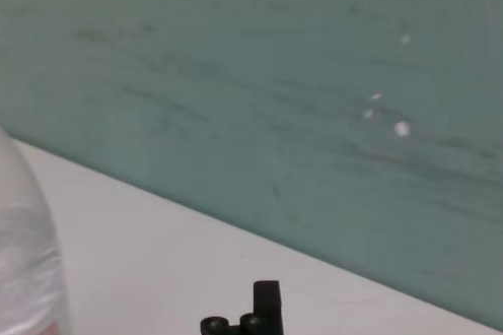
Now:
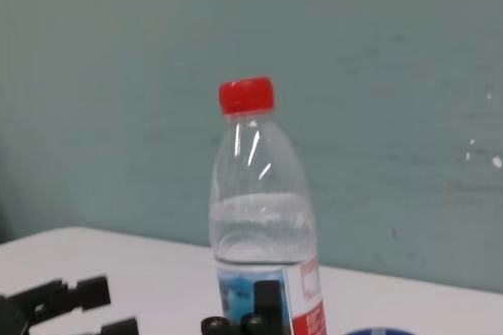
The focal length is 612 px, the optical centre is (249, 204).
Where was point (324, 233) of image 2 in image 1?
[201, 176]
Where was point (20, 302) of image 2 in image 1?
out of view
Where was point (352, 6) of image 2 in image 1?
out of view
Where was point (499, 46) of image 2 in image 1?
out of view
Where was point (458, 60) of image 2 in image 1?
out of view
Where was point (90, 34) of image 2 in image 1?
out of view
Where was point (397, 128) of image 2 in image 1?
[288, 61]
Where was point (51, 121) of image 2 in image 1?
out of view
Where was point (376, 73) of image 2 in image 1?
out of view
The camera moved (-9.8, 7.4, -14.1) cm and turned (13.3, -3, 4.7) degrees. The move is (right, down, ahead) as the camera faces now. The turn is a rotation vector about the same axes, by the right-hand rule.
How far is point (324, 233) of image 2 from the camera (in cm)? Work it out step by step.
Match in image 1: (201, 176)
Lens distortion: small
Corrected for the turn = (201, 176) rotated by (-13.3, 3, -4.7) degrees = (236, 322)
Shift in y = 322 - 233 = 89 px
Pixels from centre = 322 - 204 = 118 px
Depth = (focal length · move down - pixels from centre · move ahead) / shift = (612 · 7.4 - 118 · (-14.1)) / 89 = (4528.8 - (-1663.8)) / 89 = 6192.6 / 89 = 69.6 cm
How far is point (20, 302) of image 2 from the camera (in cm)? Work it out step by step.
Match in image 1: out of view, so can't triangulate
Depth ≈ 36.4 cm
